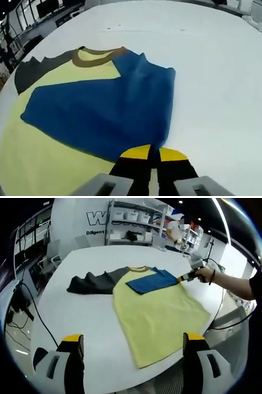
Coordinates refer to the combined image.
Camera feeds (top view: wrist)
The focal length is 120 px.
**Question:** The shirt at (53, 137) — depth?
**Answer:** Roughly 14.5cm.

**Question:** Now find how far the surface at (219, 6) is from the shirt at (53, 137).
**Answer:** approx 211.4cm

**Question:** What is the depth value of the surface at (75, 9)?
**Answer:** It's 161.4cm away.

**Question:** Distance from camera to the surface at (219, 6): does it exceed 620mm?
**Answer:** yes

